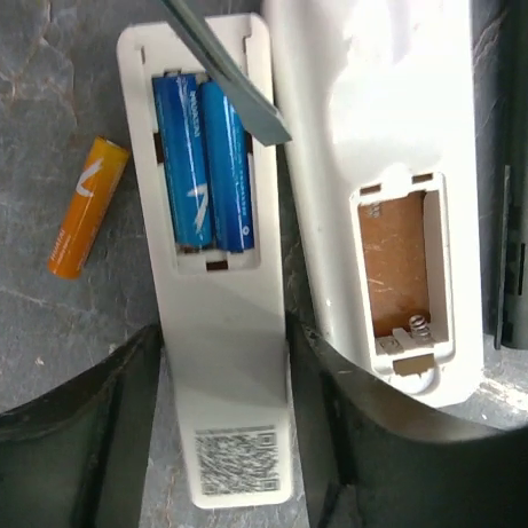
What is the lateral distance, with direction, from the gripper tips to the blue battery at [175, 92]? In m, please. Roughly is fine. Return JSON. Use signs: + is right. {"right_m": -0.01}
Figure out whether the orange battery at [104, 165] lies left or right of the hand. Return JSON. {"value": "left"}
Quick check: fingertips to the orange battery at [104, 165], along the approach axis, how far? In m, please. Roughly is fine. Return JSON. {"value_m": 0.02}
